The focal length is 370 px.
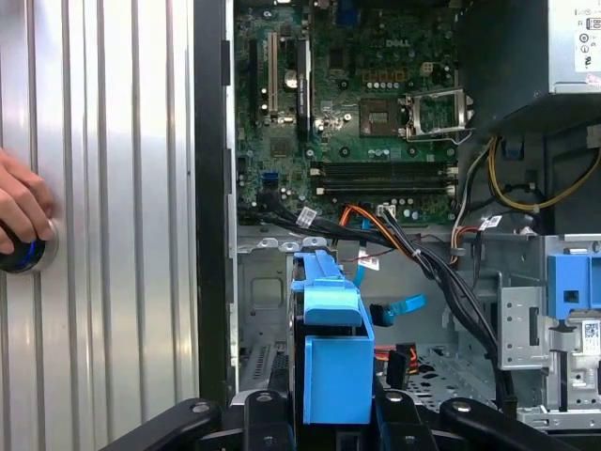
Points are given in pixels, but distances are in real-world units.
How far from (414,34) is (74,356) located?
0.533 metres

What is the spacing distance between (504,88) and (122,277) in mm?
440

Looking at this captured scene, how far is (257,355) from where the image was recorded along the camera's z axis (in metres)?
0.378

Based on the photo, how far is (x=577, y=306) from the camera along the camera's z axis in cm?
25.9

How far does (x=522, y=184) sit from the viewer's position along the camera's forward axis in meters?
0.421

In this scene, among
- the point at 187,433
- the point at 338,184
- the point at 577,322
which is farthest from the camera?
the point at 338,184

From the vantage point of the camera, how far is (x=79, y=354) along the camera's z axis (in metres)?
0.428

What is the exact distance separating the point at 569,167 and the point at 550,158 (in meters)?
0.036

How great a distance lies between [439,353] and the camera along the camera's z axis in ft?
1.378

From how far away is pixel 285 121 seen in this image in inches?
16.14

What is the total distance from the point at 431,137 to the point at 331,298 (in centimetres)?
34.5

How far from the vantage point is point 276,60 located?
1.310 feet

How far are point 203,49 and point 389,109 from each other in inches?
8.97

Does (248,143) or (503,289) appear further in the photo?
(248,143)

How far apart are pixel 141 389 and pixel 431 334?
0.343m

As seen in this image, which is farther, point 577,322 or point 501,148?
point 501,148

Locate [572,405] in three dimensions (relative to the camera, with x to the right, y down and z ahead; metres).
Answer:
(0.202, 0.130, 0.272)

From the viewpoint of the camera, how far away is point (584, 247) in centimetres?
26.9

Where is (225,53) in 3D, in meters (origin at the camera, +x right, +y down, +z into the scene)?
(-0.050, -0.123, 0.257)

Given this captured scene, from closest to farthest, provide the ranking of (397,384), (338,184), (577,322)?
(397,384) → (577,322) → (338,184)

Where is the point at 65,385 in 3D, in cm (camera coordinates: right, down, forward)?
(-27.1, 18.1, 42.8)

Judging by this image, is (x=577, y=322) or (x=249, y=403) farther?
(x=577, y=322)

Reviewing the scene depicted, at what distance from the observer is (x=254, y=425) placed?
9.7cm
